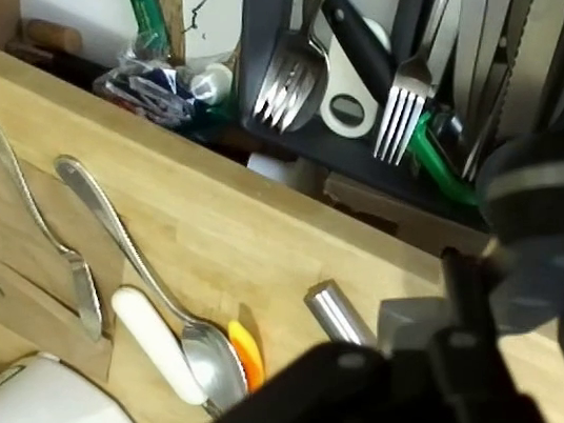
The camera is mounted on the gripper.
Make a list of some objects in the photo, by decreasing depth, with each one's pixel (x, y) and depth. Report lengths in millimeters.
cardboard box: [428, 233], 616 mm
metal spoon: [210, 357], 560 mm

